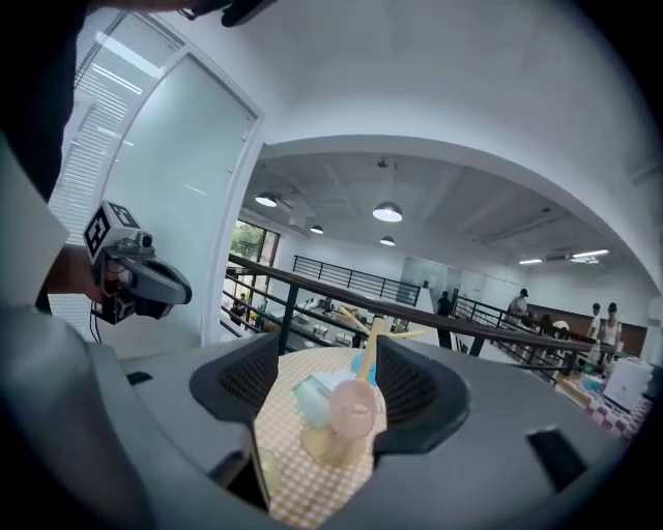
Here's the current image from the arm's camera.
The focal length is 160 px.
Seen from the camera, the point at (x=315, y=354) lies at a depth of 0.63 meters.
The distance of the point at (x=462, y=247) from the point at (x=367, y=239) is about 4.00 meters.
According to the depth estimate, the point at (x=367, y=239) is 6.63 meters from the camera.
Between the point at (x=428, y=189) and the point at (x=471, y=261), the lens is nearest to the point at (x=428, y=189).
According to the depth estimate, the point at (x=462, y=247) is 5.17 meters from the camera.
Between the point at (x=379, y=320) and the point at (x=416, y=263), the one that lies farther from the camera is the point at (x=416, y=263).
